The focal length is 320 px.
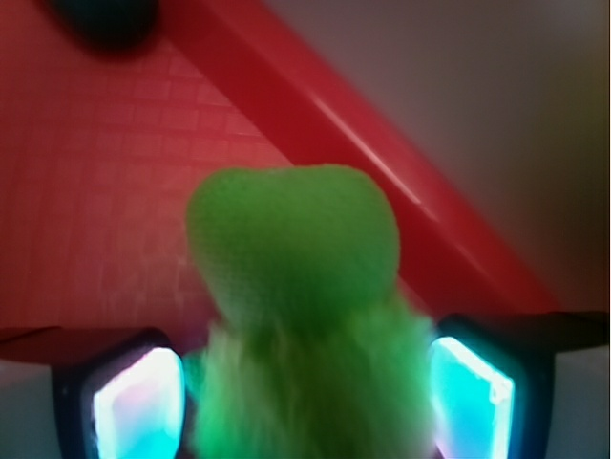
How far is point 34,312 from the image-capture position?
0.290 ft

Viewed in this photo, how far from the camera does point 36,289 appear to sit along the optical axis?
3.54 inches
